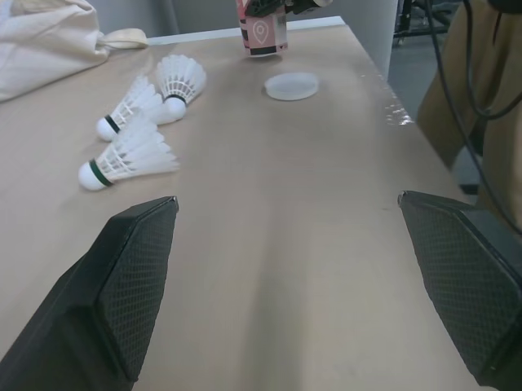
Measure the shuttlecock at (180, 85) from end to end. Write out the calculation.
Real span ≈ 5.8 cm
Edges: (157, 68), (195, 96)
Apparent span = sqrt((195 - 157)^2 + (96 - 68)^2) = 47 px
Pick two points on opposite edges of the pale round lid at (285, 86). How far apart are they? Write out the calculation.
Real span ≈ 6.8 cm
Edges: (265, 86), (318, 86)
Apparent span = 318 - 265 = 53 px
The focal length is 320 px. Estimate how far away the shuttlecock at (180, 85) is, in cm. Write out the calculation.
Depth = focal length * real span / apparent span = 320 * 5.8 / 47 = 39.5 cm
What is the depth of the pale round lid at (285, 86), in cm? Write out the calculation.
Depth = focal length * real span / apparent span = 320 * 6.8 / 53 = 41.1 cm
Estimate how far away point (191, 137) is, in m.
0.340
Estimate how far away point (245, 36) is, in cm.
46.9
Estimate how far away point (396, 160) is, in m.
0.268
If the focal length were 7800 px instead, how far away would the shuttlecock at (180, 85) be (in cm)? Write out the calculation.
Depth = focal length * real span / apparent span = 7800 * 5.8 / 47 = 962.6 cm
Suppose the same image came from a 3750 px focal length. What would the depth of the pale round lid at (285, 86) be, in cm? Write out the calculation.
Depth = focal length * real span / apparent span = 3750 * 6.8 / 53 = 481.1 cm
